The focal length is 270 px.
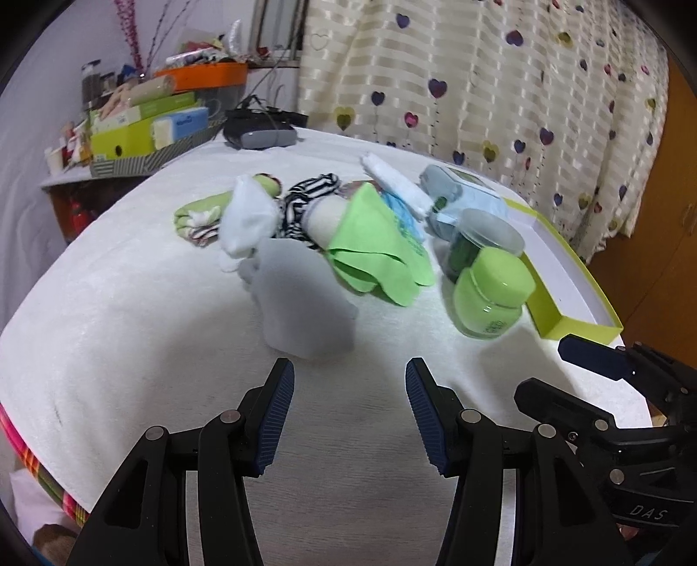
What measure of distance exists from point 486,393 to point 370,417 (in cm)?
8.7

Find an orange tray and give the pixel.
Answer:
(201, 79)

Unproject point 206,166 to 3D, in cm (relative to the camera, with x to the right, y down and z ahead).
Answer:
(-22.9, -20.7, 35.5)

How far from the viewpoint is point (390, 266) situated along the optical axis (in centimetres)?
19.4

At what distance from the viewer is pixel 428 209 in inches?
11.47

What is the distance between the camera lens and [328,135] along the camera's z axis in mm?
546

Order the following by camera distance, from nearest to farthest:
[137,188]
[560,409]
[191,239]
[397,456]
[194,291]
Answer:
[560,409] < [397,456] < [194,291] < [191,239] < [137,188]

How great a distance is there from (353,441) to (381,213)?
0.547 feet

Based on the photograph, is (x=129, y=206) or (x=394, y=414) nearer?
(x=394, y=414)

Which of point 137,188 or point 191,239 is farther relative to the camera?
point 137,188

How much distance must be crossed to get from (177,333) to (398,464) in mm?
161

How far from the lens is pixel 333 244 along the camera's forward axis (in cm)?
18.7

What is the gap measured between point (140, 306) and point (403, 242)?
0.716 feet

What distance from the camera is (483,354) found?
0.186m

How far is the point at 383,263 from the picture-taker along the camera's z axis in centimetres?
19.1

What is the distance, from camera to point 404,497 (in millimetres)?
109

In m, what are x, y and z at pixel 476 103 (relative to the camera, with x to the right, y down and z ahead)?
(0.373, -0.557, 0.568)

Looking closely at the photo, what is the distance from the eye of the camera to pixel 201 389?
0.436 ft
